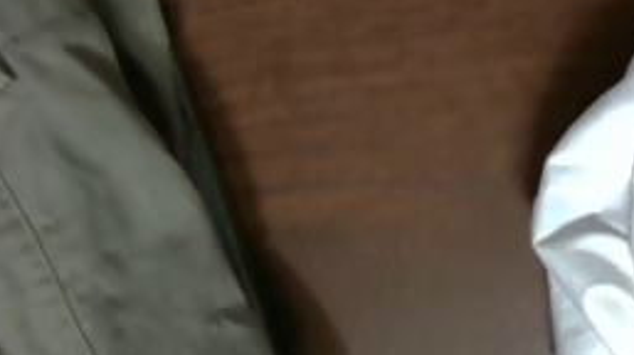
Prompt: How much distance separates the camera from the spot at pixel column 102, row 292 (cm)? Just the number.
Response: 29.1

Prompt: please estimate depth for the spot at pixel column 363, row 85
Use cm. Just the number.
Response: 34.5

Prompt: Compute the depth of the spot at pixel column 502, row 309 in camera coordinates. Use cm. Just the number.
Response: 33.6

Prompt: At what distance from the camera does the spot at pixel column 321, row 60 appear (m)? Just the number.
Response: 0.349

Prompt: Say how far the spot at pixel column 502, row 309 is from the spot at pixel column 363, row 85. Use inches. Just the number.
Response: 4.4

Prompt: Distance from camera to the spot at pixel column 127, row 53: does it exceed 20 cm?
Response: yes

